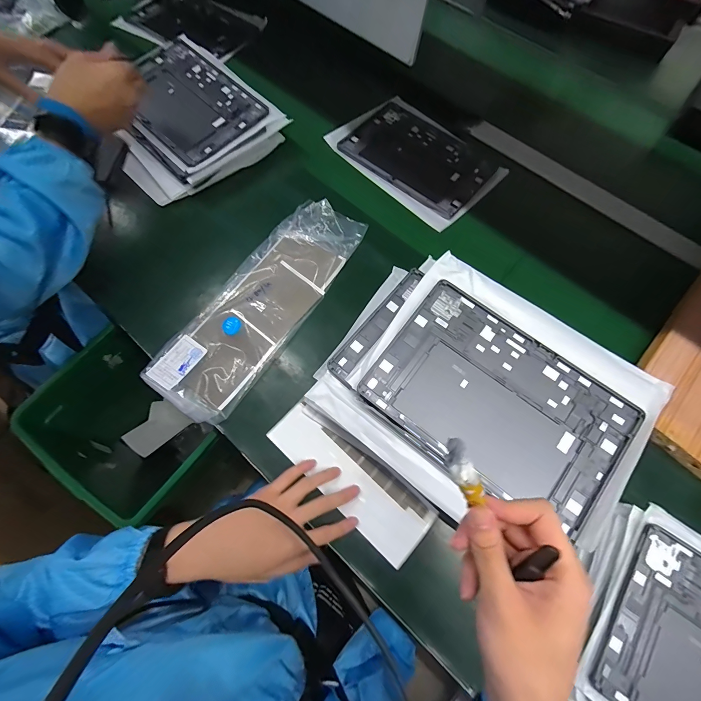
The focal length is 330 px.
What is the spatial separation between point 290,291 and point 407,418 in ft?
0.835

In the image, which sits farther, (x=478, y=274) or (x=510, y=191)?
(x=510, y=191)

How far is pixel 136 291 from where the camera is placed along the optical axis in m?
0.563

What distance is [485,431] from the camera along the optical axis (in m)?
0.353

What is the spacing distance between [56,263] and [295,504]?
44.0cm

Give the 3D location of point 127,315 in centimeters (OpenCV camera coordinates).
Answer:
(-38.7, -6.0, 58.0)

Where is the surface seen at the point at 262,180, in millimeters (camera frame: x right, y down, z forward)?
(-161, -311, 611)

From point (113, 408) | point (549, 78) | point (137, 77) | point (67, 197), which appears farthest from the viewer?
point (549, 78)

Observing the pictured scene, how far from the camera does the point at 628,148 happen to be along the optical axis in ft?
2.514

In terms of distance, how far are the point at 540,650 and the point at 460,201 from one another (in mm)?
587

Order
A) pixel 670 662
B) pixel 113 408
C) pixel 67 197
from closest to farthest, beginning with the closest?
1. pixel 670 662
2. pixel 67 197
3. pixel 113 408

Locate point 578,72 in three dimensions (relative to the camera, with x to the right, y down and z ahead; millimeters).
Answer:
(597, -727, 874)

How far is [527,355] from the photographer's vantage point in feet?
1.218

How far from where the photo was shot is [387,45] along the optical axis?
579 mm

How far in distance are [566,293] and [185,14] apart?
3.258 feet

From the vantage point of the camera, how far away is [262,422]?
438 millimetres

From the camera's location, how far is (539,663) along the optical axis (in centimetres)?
18.5

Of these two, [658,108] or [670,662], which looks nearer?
[670,662]

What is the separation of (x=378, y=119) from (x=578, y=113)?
2.228 feet

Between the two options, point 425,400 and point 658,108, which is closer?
point 425,400

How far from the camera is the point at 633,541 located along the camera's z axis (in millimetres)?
354

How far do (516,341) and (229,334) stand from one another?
36.2 centimetres

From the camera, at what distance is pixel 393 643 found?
46.0cm
